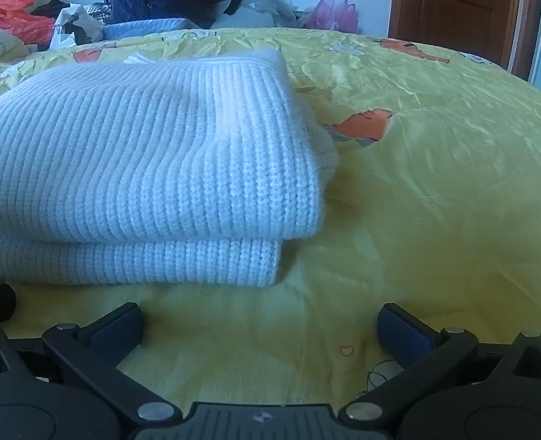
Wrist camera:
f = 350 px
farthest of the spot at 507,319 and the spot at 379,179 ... The spot at 379,179.
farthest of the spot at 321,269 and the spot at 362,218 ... The spot at 362,218.
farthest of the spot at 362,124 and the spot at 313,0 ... The spot at 313,0.
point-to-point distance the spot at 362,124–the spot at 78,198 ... 23.3 centimetres.
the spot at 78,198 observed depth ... 12.3 centimetres.
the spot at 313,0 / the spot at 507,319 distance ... 226.1 centimetres.
